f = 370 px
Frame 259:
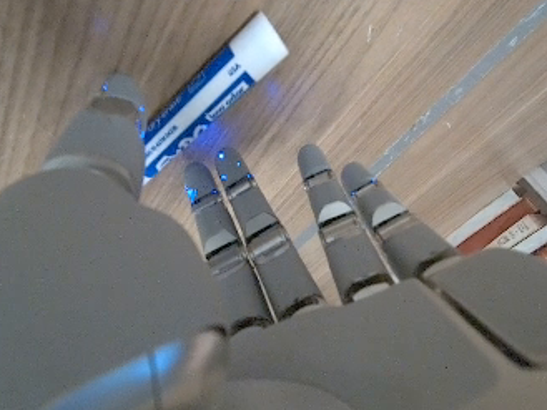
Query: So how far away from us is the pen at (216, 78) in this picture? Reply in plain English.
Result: The distance between the lens and the pen at (216, 78) is 6.2 inches.
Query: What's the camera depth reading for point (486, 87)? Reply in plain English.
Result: The picture puts point (486, 87) at a depth of 10.4 inches.
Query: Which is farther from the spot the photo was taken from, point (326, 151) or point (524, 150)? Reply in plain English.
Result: Comparing how far point (326, 151) and point (524, 150) are from the camera, the farther is point (524, 150).
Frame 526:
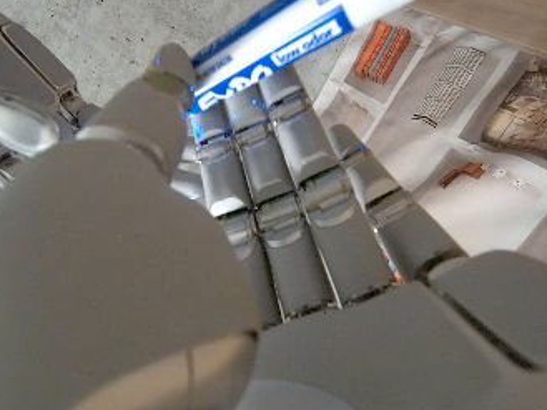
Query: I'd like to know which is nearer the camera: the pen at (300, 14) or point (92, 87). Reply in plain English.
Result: Between the pen at (300, 14) and point (92, 87), the one that comes first in depth is the pen at (300, 14).
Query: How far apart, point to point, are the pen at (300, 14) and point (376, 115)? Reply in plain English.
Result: The vector from the pen at (300, 14) to point (376, 115) has a length of 28.5 inches.
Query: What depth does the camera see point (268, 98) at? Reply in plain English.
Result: From the viewpoint of this photo, point (268, 98) is 4.9 inches away.
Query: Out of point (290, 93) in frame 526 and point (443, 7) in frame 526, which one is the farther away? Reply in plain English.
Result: When point (290, 93) in frame 526 and point (443, 7) in frame 526 are compared by camera distance, the farther is point (443, 7) in frame 526.
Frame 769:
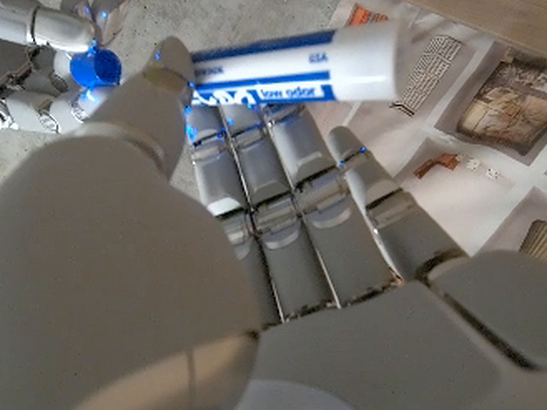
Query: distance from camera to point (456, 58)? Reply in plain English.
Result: The camera is separated from point (456, 58) by 25.0 inches.
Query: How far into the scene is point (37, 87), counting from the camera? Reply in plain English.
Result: Measured from the camera, point (37, 87) is 9.8 inches away.
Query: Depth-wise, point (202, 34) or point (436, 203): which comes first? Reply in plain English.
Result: For point (202, 34) versus point (436, 203), closer to the camera is point (436, 203).
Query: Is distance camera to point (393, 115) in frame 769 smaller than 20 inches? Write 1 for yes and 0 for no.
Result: 0
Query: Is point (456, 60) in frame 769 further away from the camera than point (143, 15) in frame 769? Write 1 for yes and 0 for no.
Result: 0
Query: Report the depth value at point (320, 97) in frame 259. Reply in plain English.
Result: The camera sees point (320, 97) in frame 259 at a depth of 8.0 inches.
